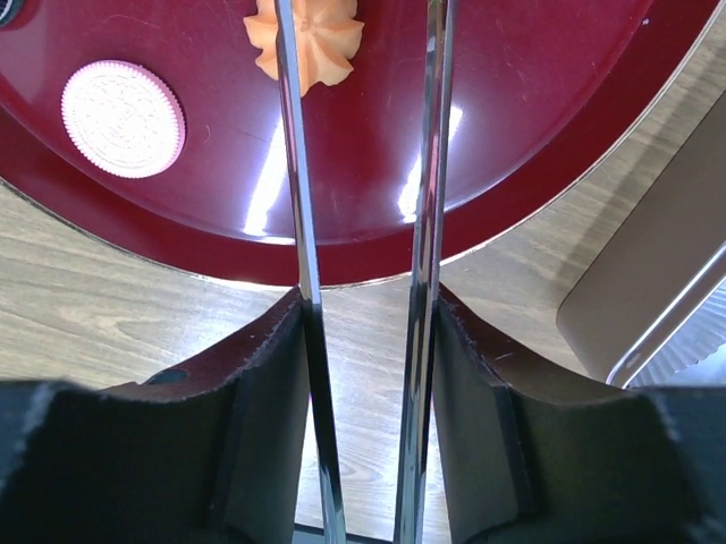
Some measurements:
Q1. Guess how far the spot at 292,231 is from the lens. Roughly is fine.
A1. About 21 centimetres.

Q2. How much farther from the camera is the spot at 579,212 than the orange flower-shaped cookie seen at 307,39? Roughly is fine. Don't guess: give "none" if it isn't shown.
A2. About 5 centimetres.

Q3. How far back from the lens is the spot at 582,266? Roughly is fine.
A3. About 23 centimetres.

